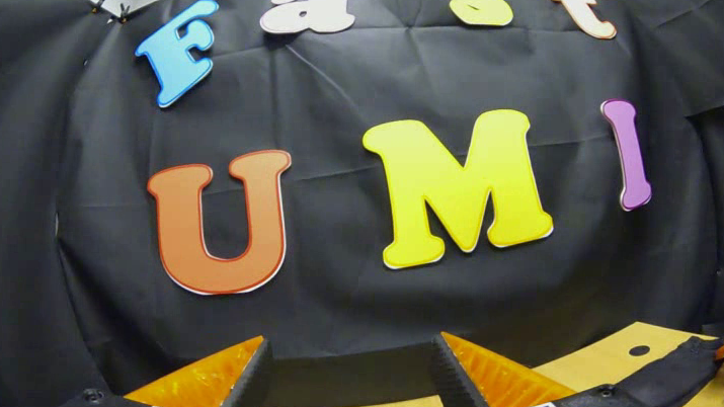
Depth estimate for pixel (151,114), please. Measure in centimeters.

~60.5 centimeters.

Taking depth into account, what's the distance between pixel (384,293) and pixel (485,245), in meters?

~0.195 meters.

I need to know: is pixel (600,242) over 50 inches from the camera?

No.

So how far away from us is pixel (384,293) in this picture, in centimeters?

~51.3 centimeters.

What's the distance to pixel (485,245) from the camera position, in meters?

~0.520 meters.

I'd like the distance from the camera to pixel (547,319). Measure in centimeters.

~52.5 centimeters.

